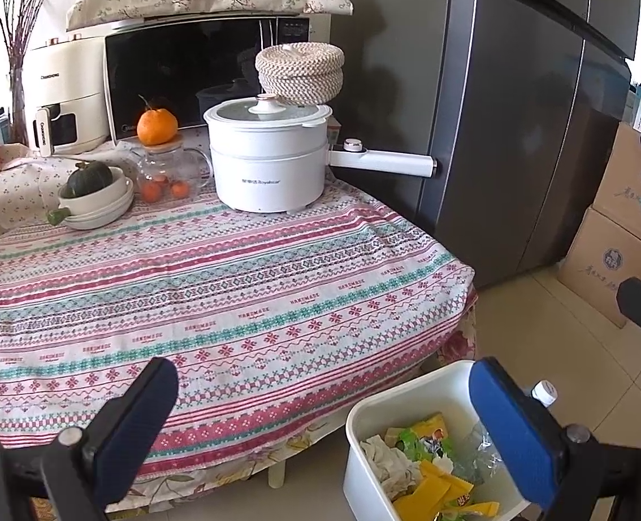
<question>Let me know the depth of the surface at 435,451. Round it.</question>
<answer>Around 45cm</answer>
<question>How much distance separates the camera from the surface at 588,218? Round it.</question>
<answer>Around 86cm</answer>
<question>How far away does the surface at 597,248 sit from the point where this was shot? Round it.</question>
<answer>Around 86cm</answer>
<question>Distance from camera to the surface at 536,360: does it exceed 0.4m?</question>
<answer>Yes</answer>
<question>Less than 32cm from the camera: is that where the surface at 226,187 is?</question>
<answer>No</answer>
